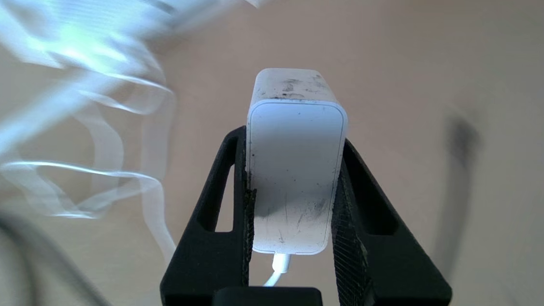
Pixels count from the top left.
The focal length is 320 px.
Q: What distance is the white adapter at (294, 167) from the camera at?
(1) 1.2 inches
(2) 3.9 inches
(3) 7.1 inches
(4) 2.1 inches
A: (2)
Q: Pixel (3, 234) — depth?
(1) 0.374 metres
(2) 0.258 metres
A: (2)
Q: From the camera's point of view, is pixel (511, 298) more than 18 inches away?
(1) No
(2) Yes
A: (1)
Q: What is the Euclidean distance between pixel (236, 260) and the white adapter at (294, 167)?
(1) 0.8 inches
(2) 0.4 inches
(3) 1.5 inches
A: (3)
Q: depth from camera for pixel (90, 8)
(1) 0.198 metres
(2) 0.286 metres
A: (2)
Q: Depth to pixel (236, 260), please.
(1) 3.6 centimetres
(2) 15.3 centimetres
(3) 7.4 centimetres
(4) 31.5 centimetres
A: (3)
